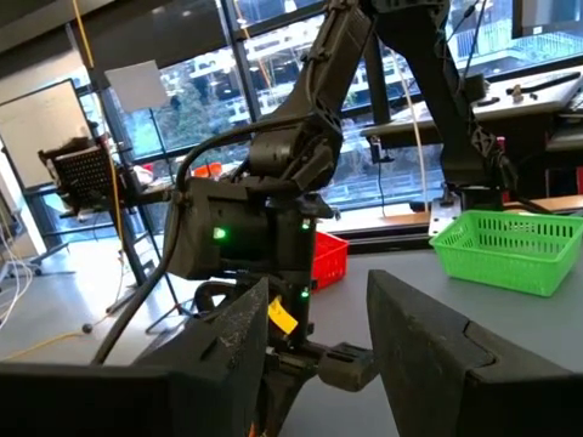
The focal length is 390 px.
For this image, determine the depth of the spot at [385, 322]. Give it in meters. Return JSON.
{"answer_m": 0.089}
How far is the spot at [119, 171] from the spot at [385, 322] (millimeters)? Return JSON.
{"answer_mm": 2338}
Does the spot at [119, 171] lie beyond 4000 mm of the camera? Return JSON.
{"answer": false}
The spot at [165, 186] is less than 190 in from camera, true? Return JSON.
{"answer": true}
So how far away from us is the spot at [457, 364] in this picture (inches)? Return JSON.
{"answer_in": 2.4}
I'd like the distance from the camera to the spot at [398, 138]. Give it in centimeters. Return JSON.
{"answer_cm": 103.5}
